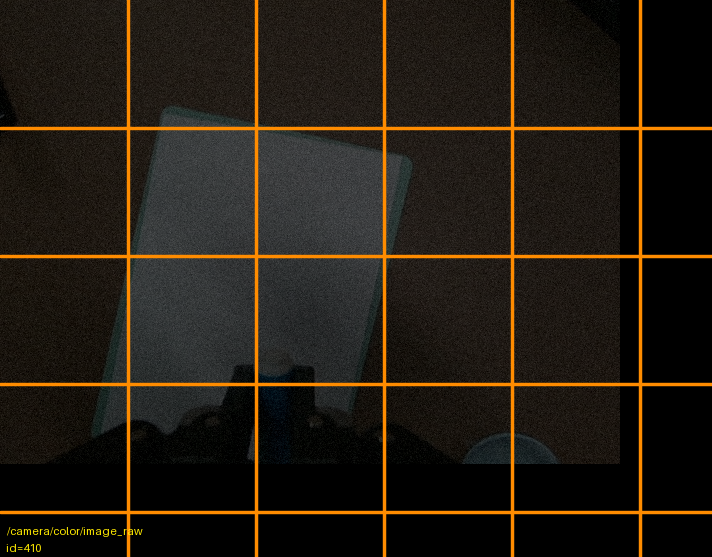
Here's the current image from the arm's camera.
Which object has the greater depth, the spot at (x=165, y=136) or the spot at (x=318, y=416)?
My answer is the spot at (x=165, y=136).
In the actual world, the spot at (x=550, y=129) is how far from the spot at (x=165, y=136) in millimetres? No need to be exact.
Around 322 millimetres.
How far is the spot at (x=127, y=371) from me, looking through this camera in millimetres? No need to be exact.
I'd say 363 millimetres.
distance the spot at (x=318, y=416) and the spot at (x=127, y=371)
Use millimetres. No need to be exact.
About 305 millimetres, straight-line.
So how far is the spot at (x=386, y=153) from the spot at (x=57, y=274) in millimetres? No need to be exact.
Looks like 316 millimetres.
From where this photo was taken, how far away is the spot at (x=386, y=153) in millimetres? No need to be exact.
The depth is 346 millimetres.
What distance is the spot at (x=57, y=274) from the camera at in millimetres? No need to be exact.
About 373 millimetres.
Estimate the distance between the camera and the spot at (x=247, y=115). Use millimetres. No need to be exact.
About 359 millimetres from the camera.
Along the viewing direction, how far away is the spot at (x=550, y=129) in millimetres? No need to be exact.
The depth is 335 millimetres.
